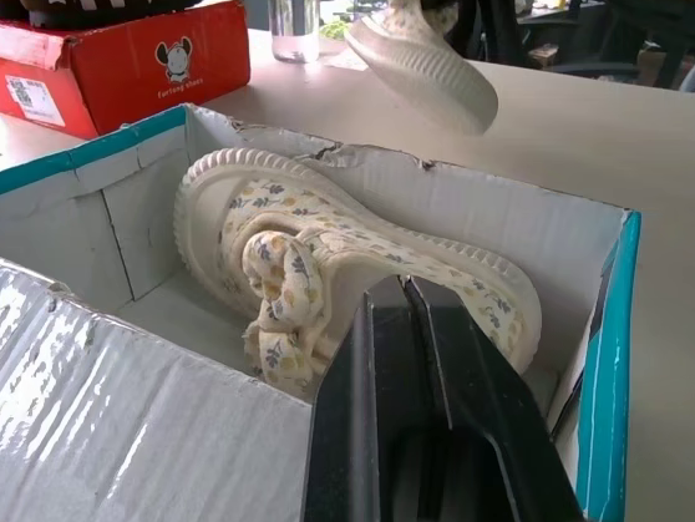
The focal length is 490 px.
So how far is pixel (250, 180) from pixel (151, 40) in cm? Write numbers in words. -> twenty-seven centimetres
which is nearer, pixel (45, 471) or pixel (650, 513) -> pixel (45, 471)
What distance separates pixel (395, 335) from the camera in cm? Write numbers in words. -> seven centimetres
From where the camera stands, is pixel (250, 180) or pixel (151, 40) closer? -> pixel (250, 180)
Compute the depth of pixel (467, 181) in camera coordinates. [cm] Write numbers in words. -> twenty centimetres
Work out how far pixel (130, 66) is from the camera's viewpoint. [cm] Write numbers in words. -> forty centimetres
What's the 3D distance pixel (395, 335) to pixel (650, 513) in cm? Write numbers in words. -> seventeen centimetres
